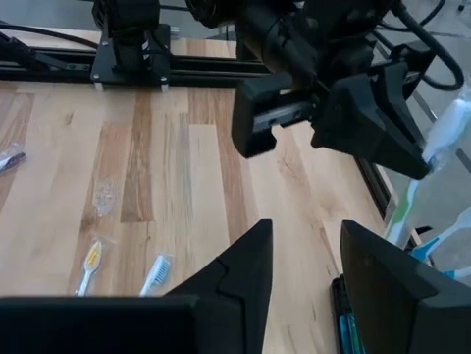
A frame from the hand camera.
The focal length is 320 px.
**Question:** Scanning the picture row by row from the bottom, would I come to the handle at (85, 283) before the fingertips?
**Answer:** yes

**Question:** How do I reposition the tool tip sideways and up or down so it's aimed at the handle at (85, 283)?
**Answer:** left: 0.214 metres, down: 0.168 metres

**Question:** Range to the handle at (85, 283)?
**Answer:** approximately 0.336 metres

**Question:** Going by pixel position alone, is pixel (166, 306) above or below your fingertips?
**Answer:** below

